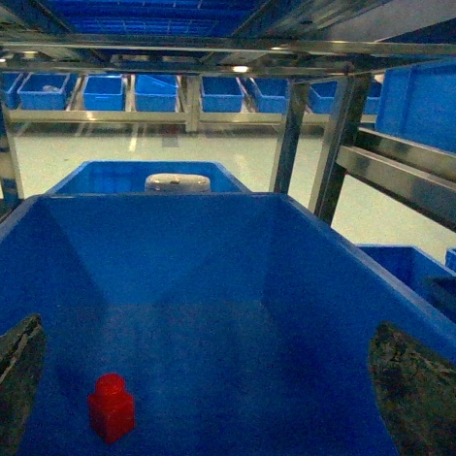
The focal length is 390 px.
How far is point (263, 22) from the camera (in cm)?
35.5
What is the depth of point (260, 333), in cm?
52.4
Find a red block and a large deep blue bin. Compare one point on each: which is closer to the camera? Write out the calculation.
Red block: pixel (112, 405), depth ≈ 34.3 cm
Large deep blue bin: pixel (237, 312), depth ≈ 56.6 cm
Depths: 34.3 < 56.6
Answer: red block
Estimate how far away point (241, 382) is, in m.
0.439
